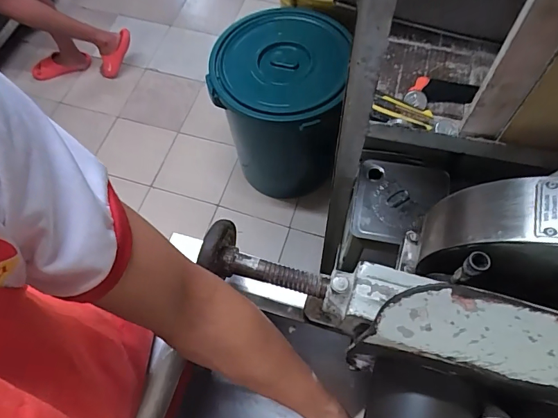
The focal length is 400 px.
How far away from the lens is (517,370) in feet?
1.10

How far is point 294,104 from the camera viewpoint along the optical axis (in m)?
1.15

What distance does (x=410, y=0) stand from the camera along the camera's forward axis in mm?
618

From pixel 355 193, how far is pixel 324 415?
683 millimetres

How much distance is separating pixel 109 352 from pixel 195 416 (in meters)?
0.52

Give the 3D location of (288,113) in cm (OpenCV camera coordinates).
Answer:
(2.6, -26.2, 110.8)

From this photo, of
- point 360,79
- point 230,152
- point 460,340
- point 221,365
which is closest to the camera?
point 460,340

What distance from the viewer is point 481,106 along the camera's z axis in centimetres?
53.3

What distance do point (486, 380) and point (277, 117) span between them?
2.801ft

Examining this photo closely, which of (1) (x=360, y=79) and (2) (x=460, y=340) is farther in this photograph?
(1) (x=360, y=79)

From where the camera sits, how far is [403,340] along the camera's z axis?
349 mm

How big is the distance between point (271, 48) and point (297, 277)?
3.142 ft

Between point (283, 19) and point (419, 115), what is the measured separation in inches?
33.03

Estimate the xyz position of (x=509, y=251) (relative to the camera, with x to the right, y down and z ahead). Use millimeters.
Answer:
(227, 42, 400)

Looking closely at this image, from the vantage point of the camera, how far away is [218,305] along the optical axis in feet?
1.17

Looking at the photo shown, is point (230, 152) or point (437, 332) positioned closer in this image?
point (437, 332)

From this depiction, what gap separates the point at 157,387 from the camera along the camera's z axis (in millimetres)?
549

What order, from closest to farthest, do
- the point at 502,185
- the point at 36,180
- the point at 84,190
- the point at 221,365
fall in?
the point at 36,180 < the point at 84,190 < the point at 221,365 < the point at 502,185

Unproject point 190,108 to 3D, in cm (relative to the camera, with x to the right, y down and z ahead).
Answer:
(-39.5, -45.1, 178.5)

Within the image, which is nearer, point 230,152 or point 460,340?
point 460,340

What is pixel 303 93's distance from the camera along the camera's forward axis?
1160 mm

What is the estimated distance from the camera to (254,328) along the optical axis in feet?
1.24

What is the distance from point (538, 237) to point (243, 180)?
1318 millimetres
